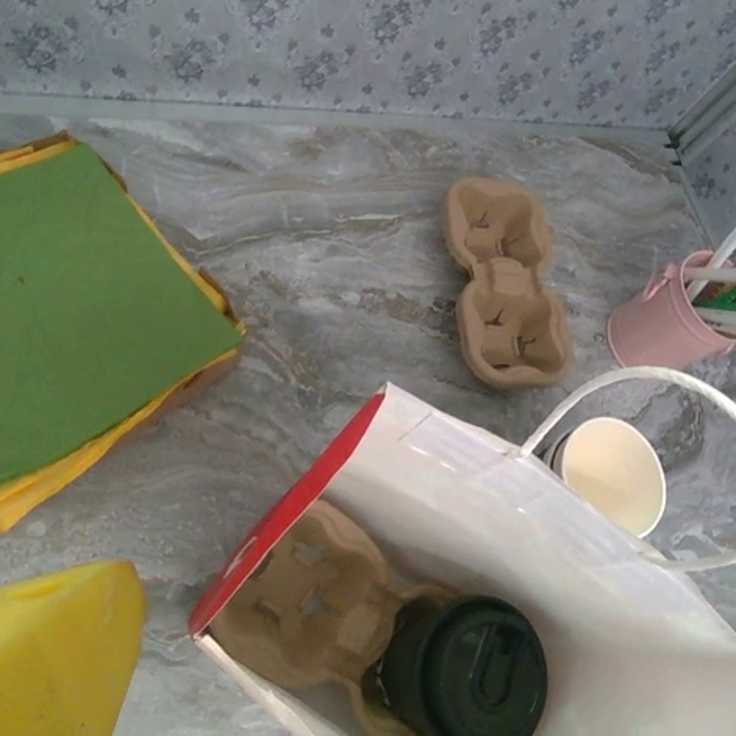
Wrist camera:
Operator: Is the black-lidded cup seen at [477, 666] positioned on the right of my jaws?
Robot: yes
Operator: With the brown pulp cup carrier seen at [313, 596] as the goal, is the required motion of the black-lidded cup seen at [477, 666] to the left or to the right in the image?
Robot: left
Operator: Is advancing the gripper 17 cm too little to take its fingertips up to the brown pulp cup carrier seen at [313, 596]?
Robot: yes
